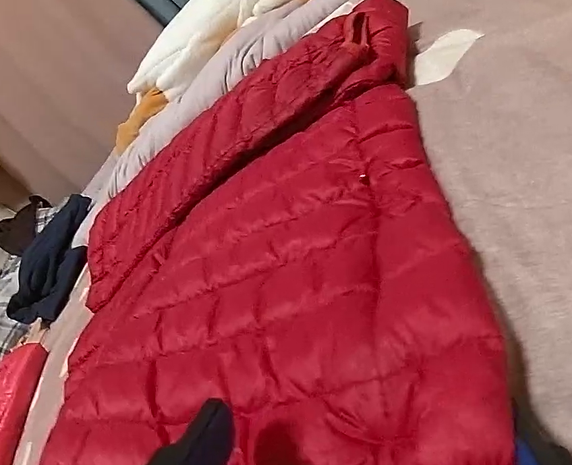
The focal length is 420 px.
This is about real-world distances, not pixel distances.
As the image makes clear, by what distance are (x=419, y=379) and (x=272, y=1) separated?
2.660 ft

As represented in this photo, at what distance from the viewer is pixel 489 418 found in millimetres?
81

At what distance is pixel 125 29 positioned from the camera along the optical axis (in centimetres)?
134.2

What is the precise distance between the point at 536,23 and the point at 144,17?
1470mm

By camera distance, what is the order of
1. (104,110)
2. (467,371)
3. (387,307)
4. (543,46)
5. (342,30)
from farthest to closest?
(104,110)
(342,30)
(543,46)
(387,307)
(467,371)

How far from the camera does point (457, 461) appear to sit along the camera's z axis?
0.08m

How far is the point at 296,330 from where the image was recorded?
0.14 metres

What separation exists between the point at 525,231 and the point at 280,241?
10.8cm

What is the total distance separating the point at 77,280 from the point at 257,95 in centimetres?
68.8

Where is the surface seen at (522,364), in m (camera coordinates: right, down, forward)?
(0.064, 0.035, 0.095)

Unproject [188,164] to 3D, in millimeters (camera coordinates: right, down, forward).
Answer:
(-85, -60, 347)

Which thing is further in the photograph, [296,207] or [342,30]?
[342,30]

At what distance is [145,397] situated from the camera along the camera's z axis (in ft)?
0.55

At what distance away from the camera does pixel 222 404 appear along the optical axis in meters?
0.11

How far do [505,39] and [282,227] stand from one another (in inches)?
7.09

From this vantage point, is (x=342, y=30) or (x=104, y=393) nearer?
(x=104, y=393)

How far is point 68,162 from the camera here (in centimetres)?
165.9

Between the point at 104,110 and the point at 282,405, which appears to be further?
the point at 104,110

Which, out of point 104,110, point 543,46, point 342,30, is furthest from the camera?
point 104,110

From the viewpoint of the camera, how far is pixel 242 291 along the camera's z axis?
0.18 metres

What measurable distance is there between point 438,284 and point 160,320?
0.15 m

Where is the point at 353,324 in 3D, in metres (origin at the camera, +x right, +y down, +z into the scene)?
(0.021, 0.029, 0.127)

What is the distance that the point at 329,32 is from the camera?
11.99 inches
